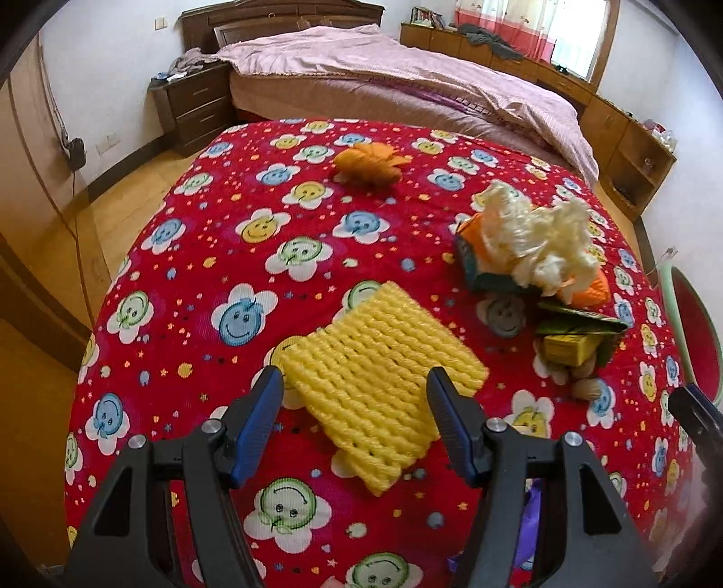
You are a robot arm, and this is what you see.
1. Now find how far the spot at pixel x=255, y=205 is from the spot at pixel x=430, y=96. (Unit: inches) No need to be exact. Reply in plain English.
Straight-line distance, the spot at pixel x=430, y=96 to the spot at pixel x=255, y=205: 35 in.
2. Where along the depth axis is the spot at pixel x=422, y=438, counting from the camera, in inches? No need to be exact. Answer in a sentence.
The spot at pixel x=422, y=438 lies at roughly 4 in from the camera.
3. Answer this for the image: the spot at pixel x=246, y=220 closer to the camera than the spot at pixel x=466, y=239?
no
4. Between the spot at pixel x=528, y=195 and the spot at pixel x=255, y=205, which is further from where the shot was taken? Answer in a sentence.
In this photo, of the spot at pixel x=255, y=205 and the spot at pixel x=528, y=195, the more distant one is the spot at pixel x=528, y=195.
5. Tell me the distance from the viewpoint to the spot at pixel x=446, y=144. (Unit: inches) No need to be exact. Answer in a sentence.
The z-distance from the camera to the spot at pixel x=446, y=144 is 11 in.
